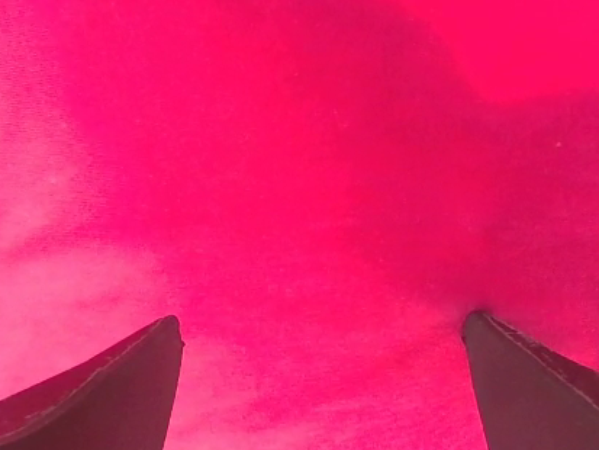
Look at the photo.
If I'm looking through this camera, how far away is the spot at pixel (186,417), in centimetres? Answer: I'd estimate 18.7 cm.
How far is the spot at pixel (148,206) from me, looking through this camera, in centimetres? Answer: Its depth is about 15.5 cm.
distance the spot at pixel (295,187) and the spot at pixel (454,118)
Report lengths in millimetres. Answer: Approximately 41 mm.
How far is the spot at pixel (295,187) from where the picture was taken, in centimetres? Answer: Maybe 13.9 cm.
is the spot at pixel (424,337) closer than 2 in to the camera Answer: No
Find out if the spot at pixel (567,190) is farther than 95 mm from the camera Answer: Yes
